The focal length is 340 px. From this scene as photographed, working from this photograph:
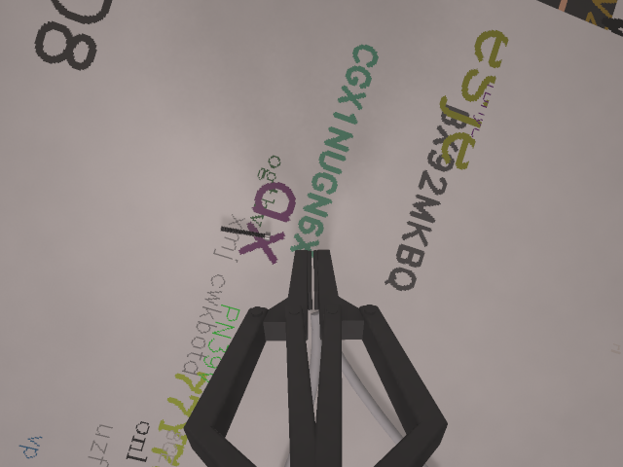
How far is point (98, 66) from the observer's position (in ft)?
0.55

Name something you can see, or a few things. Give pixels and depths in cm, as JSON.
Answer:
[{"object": "bolt", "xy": [246, 233], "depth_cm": 17.5}]

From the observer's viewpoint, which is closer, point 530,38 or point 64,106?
point 64,106

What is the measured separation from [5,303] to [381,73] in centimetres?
22.6

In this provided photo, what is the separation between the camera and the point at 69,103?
168 millimetres

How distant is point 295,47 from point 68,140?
12.4 cm

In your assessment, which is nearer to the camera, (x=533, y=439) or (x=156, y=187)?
(x=156, y=187)

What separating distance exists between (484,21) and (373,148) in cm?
9.4

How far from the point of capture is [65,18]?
16.6 centimetres

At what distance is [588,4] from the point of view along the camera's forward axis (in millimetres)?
192

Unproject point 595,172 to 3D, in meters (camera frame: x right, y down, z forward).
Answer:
(0.165, -0.035, 0.197)

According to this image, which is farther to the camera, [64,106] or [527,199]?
[527,199]

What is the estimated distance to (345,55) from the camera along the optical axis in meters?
0.18

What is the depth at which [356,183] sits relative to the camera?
0.18 meters

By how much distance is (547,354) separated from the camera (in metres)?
0.20

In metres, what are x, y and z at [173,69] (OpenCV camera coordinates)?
(-0.070, -0.083, 0.172)

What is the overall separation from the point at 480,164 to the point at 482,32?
72 millimetres

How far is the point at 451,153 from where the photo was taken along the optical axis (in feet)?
0.62
